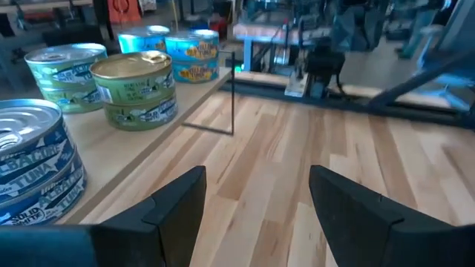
How far ahead of the fingertips, along the gripper's axis, is the blue tuna tin seen at x=141, y=39? I need it in centimetres. Round it. Don't use digits.

thirty centimetres

State the distance between the gripper fingertips and the silver-lidded tin seen at x=37, y=144. I need it in centimetres. Round it. Don't use digits.

fourteen centimetres

Give me the fingertip distance to the blue yellowfin tuna can seen at x=200, y=71. I need it in centimetres. Round it. Don't use digits.

thirty centimetres

The blue tuna tin seen at x=141, y=39 sideways from the fingers: how far? I need it in centimetres. Round it. Don't use digits.

sixteen centimetres left

Where does the blue tuna tin seen at x=141, y=39 lie vertically with respect to the gripper's line of approach, according to the wrist camera? I need it in centimetres. Round it. Don't use digits.

seven centimetres up

